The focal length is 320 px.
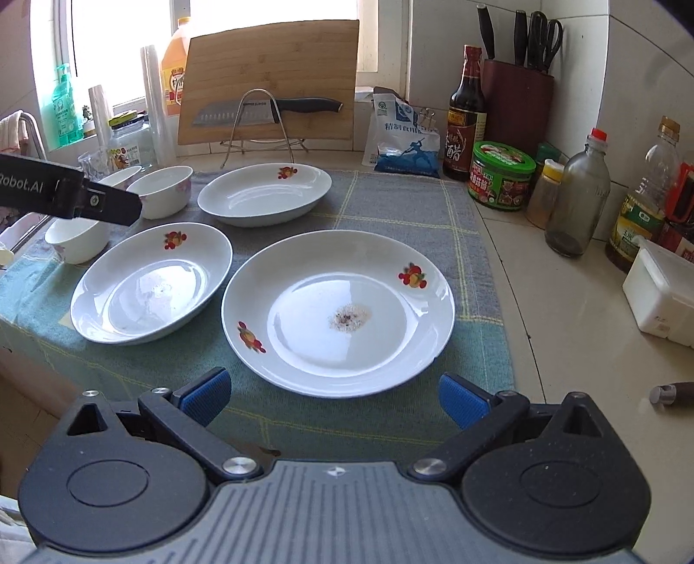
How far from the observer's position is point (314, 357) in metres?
0.240

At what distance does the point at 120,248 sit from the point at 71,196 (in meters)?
0.271

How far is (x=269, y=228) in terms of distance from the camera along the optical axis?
0.388m

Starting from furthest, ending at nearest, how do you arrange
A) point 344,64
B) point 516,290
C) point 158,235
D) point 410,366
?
point 344,64 > point 158,235 > point 516,290 > point 410,366

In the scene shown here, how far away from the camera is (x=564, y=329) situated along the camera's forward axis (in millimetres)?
261

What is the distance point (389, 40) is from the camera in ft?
1.738

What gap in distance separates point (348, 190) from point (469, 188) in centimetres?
19.4

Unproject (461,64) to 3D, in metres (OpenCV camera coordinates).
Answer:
(0.240, -0.443, 0.466)

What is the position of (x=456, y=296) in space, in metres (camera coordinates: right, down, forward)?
(0.115, -0.001, 0.293)

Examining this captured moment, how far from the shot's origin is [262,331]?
0.256m

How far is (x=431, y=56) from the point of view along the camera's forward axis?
1.536ft

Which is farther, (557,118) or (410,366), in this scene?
(557,118)

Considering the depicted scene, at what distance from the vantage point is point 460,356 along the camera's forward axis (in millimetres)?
243

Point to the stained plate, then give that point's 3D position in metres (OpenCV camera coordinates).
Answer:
[338,305], at (0.003, 0.007, 0.280)

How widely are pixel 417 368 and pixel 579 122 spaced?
44.9 cm

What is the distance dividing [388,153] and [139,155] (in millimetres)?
549

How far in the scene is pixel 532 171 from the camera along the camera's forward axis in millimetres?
386

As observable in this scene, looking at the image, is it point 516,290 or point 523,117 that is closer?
point 516,290
